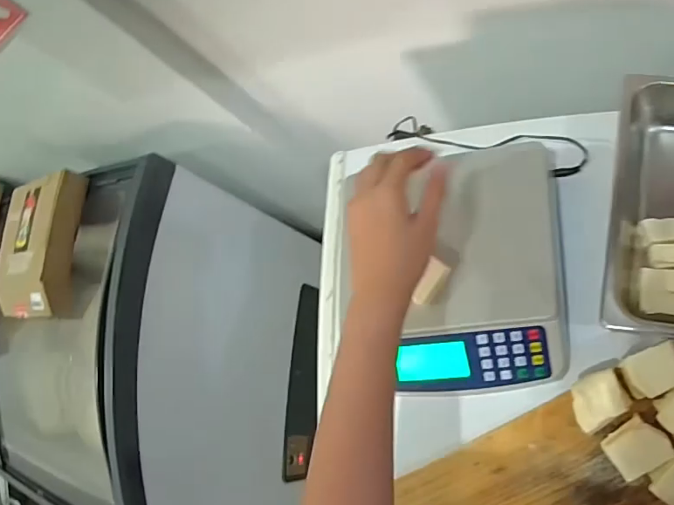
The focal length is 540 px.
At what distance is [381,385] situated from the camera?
1.206 feet

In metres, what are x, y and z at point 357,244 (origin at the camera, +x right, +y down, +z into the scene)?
(0.016, -0.006, 0.409)

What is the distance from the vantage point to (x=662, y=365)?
1.234ft

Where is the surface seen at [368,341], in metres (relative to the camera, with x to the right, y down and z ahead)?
(0.021, 0.060, 0.366)

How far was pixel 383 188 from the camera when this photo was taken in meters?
0.411

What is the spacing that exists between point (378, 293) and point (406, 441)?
0.749 feet

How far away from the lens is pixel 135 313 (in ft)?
2.781

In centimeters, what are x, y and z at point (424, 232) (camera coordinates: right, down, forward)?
(6.6, -1.5, 40.2)

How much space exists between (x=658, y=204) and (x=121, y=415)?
81.1 centimetres

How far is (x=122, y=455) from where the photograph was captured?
0.791 meters

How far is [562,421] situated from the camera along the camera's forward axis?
44.4 centimetres

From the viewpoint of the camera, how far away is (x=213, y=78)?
0.808m

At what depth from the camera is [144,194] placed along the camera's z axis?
88.7 centimetres

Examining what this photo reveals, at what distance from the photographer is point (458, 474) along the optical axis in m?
0.475
